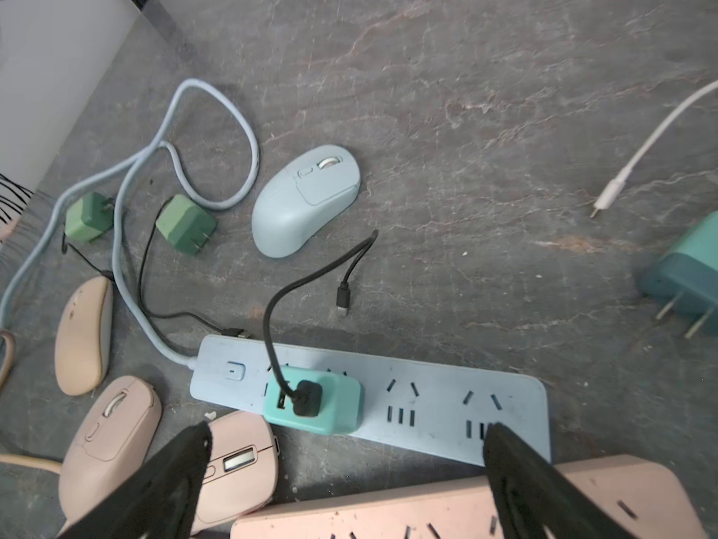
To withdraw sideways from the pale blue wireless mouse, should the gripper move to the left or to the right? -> right
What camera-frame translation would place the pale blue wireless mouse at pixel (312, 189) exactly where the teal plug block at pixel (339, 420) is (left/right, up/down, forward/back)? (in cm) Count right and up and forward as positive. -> [2.4, -12.5, -9.5]
